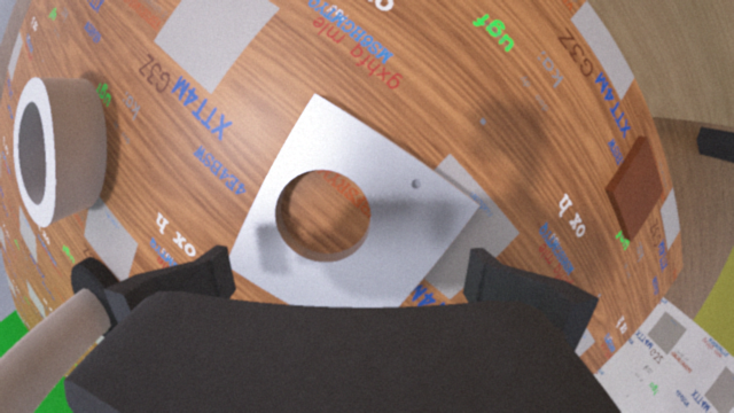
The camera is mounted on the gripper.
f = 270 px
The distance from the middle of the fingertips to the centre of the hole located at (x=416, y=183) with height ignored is 45 millimeters.
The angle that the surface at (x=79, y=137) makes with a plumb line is 0 deg.
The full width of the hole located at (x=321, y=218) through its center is 48 millimeters.
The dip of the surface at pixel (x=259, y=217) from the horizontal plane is 0 deg.
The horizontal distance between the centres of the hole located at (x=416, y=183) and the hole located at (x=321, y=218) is 48 millimeters.
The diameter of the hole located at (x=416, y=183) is 5 millimeters.
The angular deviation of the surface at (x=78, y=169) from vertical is 0 deg.
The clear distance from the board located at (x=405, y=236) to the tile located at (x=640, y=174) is 105 millimeters.
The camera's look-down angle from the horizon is 74 deg.
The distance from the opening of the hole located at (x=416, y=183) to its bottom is 6 millimeters.
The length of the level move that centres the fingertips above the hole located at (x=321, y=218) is 21 millimeters.
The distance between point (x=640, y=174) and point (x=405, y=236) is 180 millimeters.
